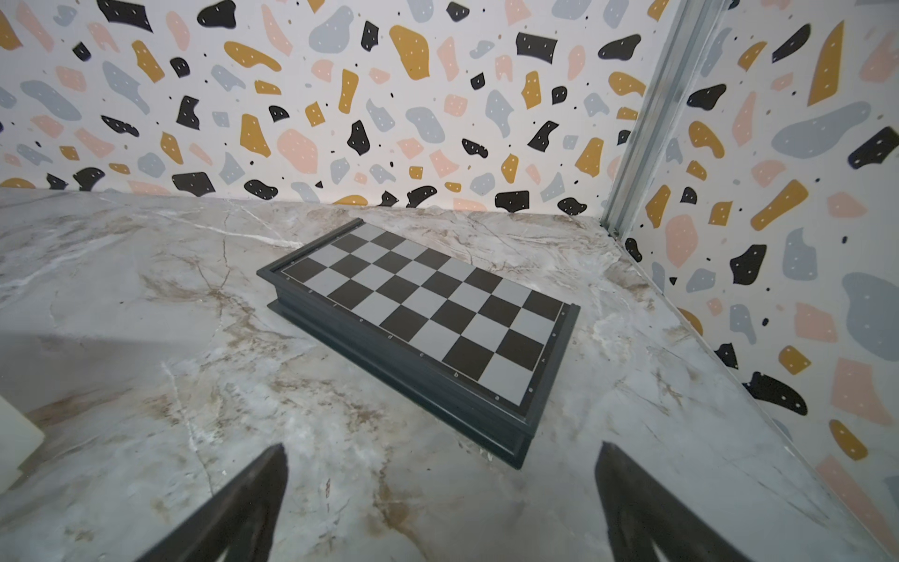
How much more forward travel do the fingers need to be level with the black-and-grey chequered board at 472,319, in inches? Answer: 5.6
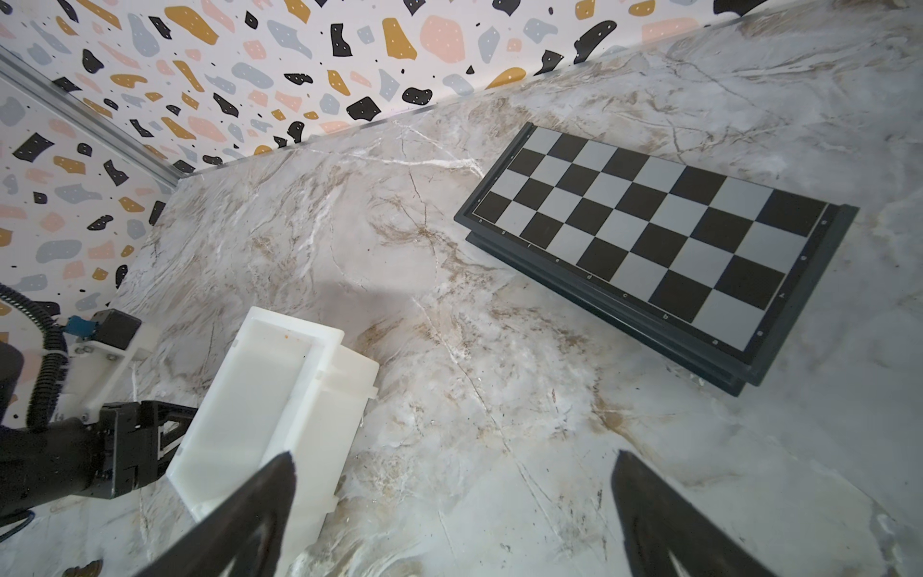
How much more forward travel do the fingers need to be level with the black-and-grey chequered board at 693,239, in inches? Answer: 6.1
